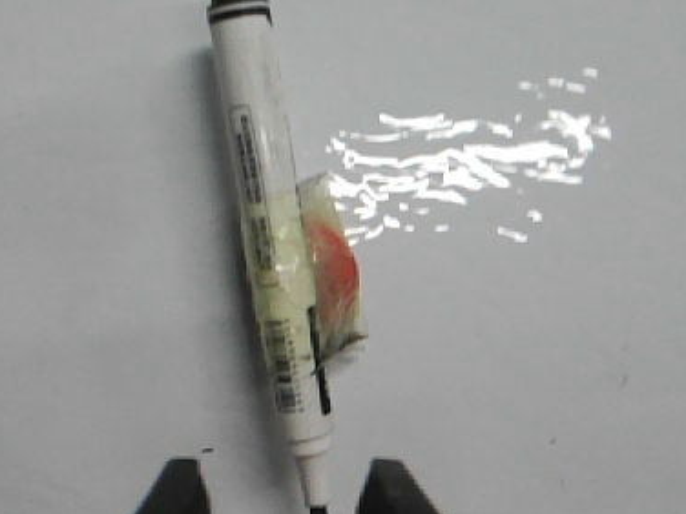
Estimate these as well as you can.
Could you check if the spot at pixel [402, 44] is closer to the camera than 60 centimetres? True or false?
true
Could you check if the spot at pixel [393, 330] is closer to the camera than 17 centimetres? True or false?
false
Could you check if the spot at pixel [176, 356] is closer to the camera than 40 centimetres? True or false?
true
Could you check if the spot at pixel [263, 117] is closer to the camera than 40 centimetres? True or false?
true
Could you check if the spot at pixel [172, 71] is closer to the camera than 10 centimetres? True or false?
false
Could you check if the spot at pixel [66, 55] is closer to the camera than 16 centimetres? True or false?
false
